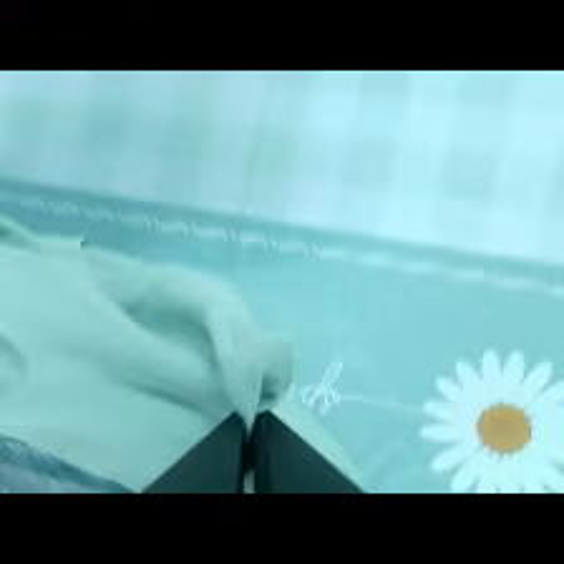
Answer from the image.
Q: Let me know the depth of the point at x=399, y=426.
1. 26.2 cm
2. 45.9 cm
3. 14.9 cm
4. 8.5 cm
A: 2
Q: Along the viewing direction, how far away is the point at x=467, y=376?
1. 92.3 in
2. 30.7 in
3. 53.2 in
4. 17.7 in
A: 4
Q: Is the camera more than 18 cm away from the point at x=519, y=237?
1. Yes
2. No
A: 1
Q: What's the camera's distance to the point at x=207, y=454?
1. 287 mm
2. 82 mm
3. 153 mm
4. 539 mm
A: 3
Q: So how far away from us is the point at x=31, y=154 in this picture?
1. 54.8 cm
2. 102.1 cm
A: 1
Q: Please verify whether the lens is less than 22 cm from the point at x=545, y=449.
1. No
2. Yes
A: 1
